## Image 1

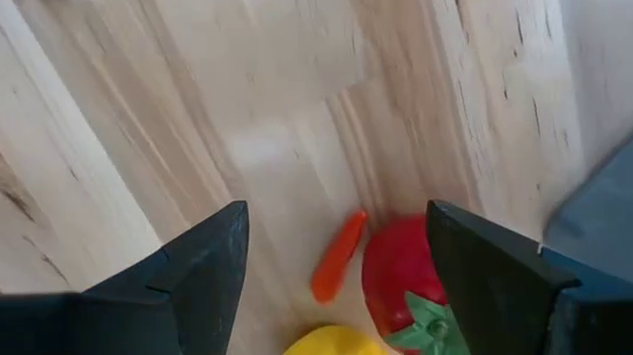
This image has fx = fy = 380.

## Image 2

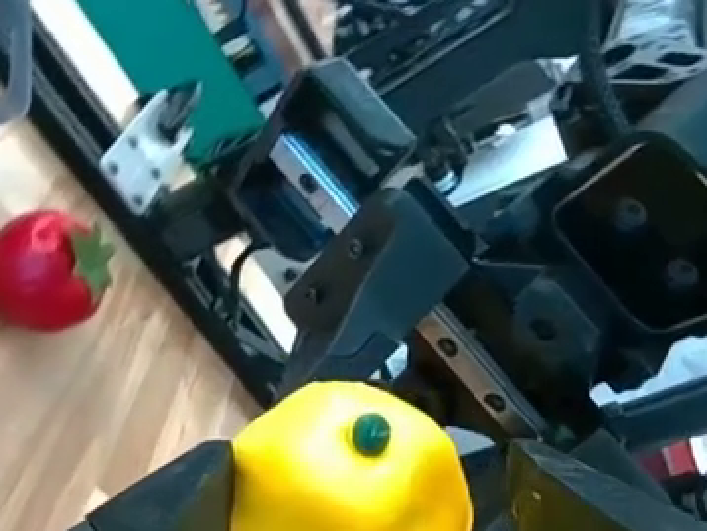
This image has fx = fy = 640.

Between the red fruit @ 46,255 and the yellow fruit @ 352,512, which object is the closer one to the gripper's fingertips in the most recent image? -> The yellow fruit.
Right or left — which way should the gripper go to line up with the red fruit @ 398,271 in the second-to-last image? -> Right.
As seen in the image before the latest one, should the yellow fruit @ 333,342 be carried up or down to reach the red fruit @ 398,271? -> Up.
